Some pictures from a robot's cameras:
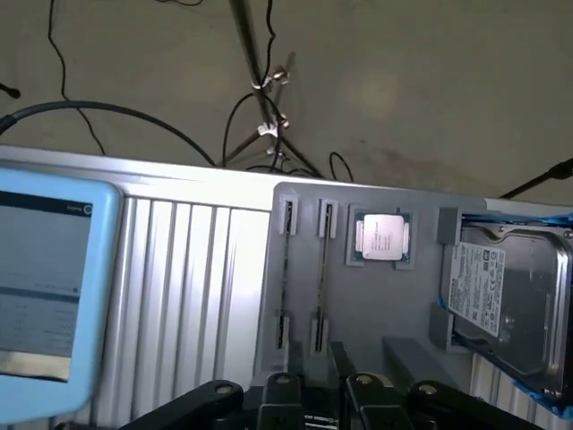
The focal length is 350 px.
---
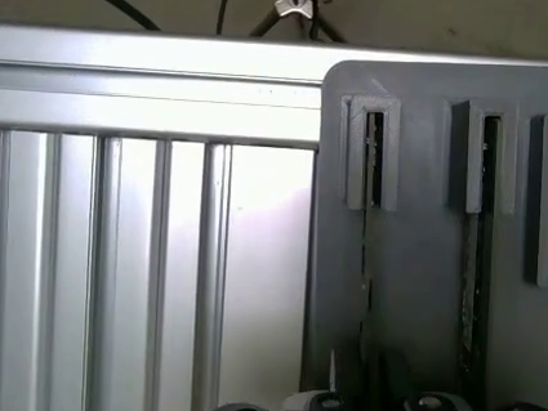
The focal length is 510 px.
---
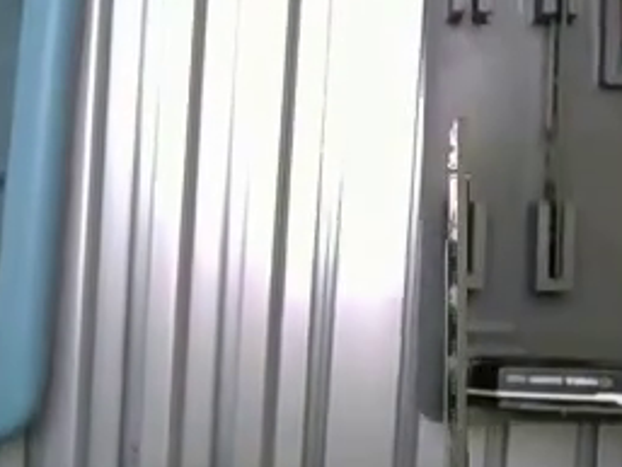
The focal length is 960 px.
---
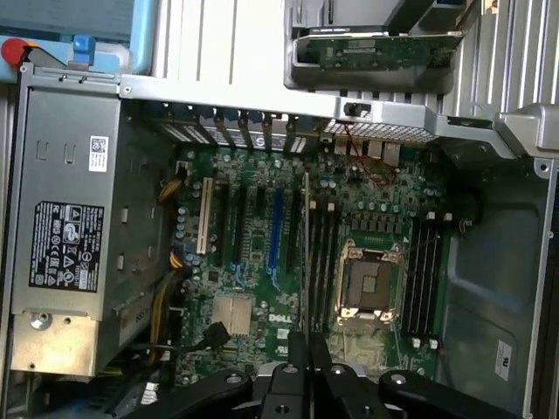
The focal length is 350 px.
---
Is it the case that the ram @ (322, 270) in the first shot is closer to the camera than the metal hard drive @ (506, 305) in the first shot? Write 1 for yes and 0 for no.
0
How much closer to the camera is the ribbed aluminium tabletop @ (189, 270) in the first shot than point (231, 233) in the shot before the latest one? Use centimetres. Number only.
6.3
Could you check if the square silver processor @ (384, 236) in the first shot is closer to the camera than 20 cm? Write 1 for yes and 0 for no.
0
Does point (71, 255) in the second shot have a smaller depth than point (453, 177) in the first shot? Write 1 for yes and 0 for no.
1
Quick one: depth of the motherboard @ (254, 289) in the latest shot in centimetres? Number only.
40.3
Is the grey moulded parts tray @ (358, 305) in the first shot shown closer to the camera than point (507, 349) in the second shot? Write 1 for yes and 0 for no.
0
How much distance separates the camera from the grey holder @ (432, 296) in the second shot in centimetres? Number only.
17.6
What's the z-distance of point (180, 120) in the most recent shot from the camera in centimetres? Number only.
28.6
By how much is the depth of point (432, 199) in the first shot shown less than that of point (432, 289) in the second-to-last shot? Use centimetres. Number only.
6.1
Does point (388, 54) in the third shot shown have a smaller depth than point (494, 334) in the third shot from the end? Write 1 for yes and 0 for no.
0
